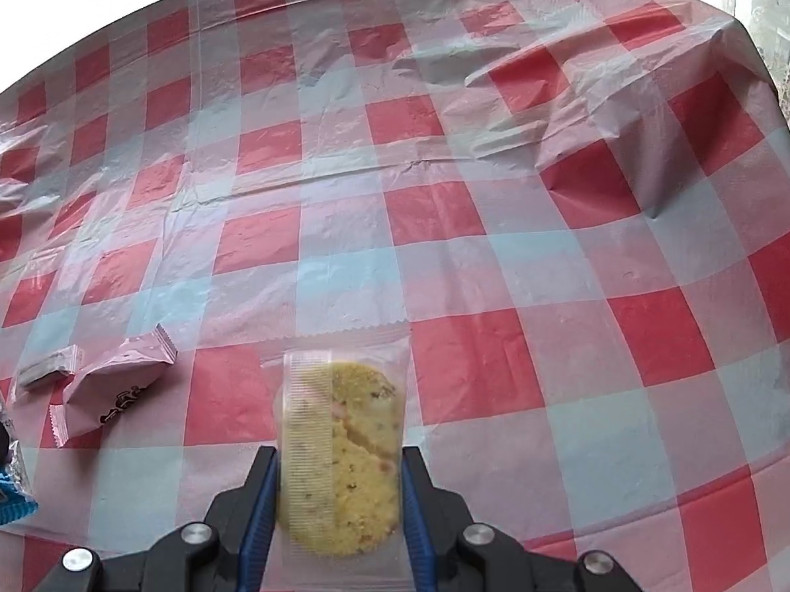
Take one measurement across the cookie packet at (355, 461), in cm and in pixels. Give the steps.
Real span ≈ 3.4 cm
Edges: (279, 463), (400, 461)
Span in pixels = sqrt((400 - 279)^2 + (463 - 461)^2) = 121 px
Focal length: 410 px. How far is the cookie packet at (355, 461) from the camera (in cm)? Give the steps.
Distance from the camera = focal length * real span / span in pixels = 410 * 3.4 / 121 = 11.5 cm
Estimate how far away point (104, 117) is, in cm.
35.2
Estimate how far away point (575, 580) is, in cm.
6.2
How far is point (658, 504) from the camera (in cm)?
12.7
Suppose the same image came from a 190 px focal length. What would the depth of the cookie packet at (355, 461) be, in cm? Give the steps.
Distance from the camera = focal length * real span / span in pixels = 190 * 3.4 / 121 = 5.3 cm
